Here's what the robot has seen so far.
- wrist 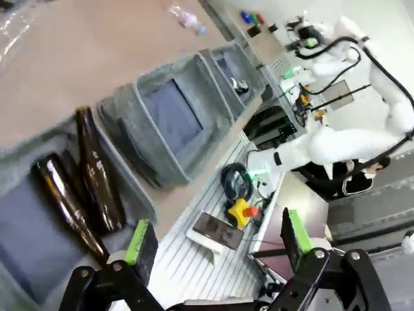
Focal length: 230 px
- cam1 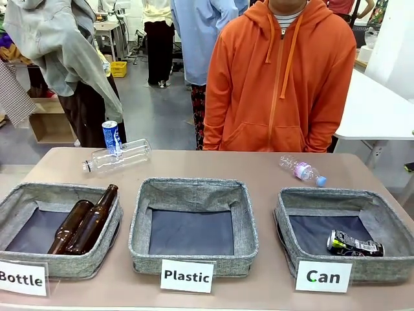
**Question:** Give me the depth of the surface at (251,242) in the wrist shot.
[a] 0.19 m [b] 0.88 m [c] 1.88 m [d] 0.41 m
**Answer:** b

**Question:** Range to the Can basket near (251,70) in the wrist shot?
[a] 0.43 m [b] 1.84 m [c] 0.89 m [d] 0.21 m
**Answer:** c

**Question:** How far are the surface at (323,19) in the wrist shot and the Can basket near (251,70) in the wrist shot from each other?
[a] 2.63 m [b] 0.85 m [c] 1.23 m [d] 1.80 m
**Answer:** a

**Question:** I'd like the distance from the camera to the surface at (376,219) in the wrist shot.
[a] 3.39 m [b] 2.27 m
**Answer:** b

